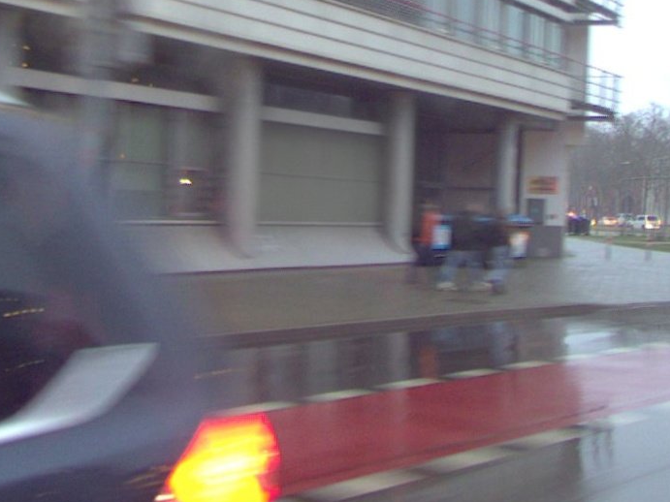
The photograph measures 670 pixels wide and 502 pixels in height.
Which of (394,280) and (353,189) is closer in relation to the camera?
(394,280)

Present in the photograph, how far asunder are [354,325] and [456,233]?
6.02 metres

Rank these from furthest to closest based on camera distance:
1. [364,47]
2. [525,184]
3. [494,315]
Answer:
[525,184], [364,47], [494,315]

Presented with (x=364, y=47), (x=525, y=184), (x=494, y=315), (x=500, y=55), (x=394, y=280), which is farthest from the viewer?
(x=525, y=184)

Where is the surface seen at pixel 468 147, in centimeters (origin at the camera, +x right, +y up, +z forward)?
(487, 361, 3548)

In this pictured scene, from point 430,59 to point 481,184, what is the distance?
39.4 feet

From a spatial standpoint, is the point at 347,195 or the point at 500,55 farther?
the point at 500,55

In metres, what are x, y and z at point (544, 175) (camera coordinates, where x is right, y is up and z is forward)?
(7.40, 2.58, 35.04)

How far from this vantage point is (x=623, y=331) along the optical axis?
13.9 meters

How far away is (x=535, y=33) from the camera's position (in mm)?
30961

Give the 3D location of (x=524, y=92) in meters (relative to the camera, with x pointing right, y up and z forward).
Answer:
(5.41, 4.36, 28.17)

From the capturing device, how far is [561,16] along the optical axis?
30.7m

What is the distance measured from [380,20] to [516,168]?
344 inches

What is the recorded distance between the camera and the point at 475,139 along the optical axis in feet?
116

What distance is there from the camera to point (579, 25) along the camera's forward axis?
3499 centimetres

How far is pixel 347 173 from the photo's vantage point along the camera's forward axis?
2354 cm

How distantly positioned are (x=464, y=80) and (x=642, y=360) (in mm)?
15135

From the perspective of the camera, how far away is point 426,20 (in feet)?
78.0

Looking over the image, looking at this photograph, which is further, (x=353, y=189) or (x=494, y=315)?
(x=353, y=189)

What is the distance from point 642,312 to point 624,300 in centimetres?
191

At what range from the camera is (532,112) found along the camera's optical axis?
1380 inches

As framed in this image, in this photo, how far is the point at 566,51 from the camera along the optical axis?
3465 centimetres

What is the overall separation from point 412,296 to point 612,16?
71.0 feet
